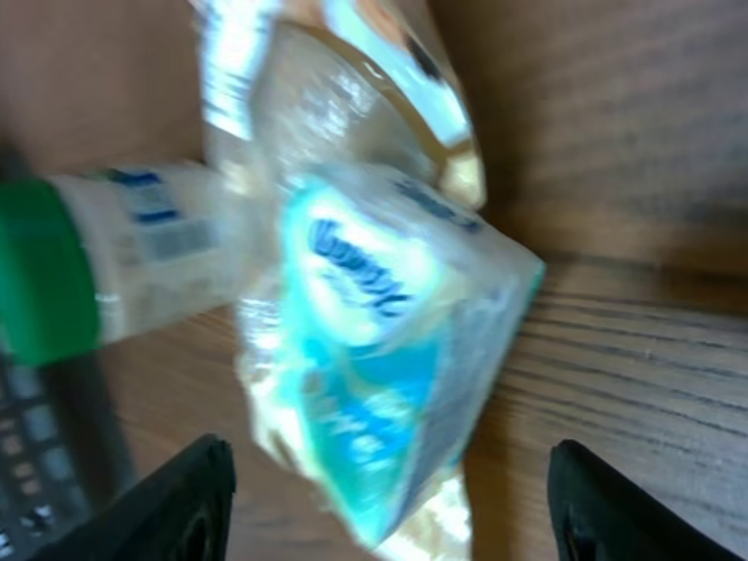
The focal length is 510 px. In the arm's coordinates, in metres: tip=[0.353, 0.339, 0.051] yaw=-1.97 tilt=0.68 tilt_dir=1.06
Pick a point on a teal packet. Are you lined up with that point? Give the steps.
Teal packet: pixel (377, 343)
Spot straight below the gripper: (434, 435)
Gap right in the picture ≈ -0.010 m
Gap up in the picture ≈ 0.019 m
Picture right, in the arm's axes = (cos(yaw), sin(yaw)) = (cos(-1.97), sin(-1.97)) = (-0.389, -0.921)
Picture up, in the arm's axes = (-sin(yaw), cos(yaw)) = (0.921, -0.389)
Move = gap right × picture right + gap up × picture up = -0.010 × (-0.389, -0.921) + 0.019 × (0.921, -0.389) = (0.021, 0.002) m
Target = tip + move = (0.353, 0.339) + (0.021, 0.002) = (0.374, 0.341) m
Length of the move = √(0.021² + 0.002²) = 0.021 m
Lined up (within 0.02 m)? 0.021 ≥ 0.02, so no
